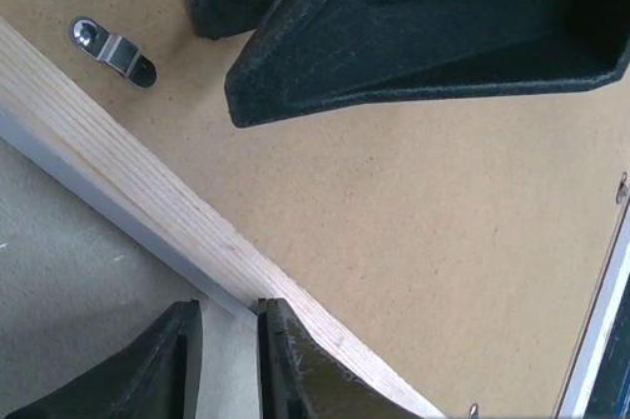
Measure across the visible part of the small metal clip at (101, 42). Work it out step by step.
Actual span: about 2.3 cm
Edges: (71, 22), (156, 79)
Apparent span = sqrt((156 - 71)^2 + (79 - 22)^2) = 102 px
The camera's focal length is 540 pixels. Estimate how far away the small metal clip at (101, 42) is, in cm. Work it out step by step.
Depth = focal length * actual span / apparent span = 540 * 2.3 / 102 = 12.2 cm
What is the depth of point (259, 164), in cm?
15.8
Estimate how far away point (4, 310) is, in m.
0.12
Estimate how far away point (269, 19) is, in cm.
10.5
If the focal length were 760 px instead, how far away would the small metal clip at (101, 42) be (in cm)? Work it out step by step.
Depth = focal length * actual span / apparent span = 760 * 2.3 / 102 = 17.1 cm
